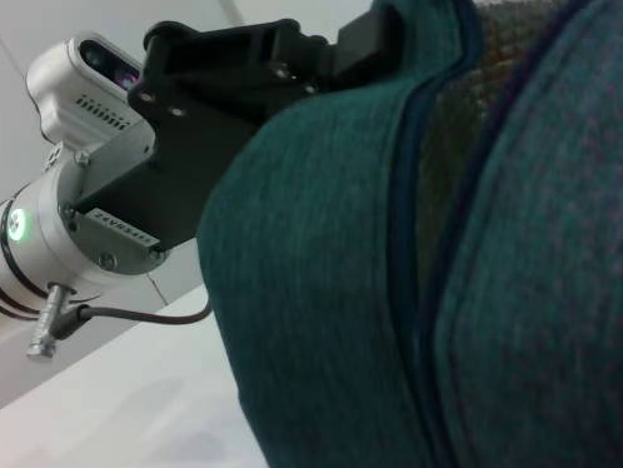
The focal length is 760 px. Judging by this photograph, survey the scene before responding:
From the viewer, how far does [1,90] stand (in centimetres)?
132.7

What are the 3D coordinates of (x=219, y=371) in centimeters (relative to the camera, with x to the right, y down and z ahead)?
(-6.6, 9.9, 54.5)

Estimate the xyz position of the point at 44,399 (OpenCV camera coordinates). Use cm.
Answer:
(-22.7, 14.1, 64.3)

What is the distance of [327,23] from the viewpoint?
1013 mm

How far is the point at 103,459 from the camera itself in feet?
1.64

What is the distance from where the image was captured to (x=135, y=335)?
68.6 centimetres

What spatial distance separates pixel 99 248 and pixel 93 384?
0.38m

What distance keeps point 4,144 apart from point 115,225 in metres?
1.18

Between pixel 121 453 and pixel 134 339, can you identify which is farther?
pixel 134 339

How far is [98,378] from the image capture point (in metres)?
0.63

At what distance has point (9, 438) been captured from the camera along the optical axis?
1.971 feet

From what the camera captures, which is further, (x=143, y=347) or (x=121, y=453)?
(x=143, y=347)

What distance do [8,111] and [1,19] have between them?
158mm

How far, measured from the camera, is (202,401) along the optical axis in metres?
0.52

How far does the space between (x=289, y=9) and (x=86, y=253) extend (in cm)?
89.6

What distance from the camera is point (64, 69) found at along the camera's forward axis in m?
0.31

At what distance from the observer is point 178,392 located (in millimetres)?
543

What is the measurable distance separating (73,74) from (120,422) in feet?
1.01

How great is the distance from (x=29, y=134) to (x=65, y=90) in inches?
44.53

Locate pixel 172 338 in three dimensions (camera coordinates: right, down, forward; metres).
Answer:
(-0.119, 0.089, 0.641)
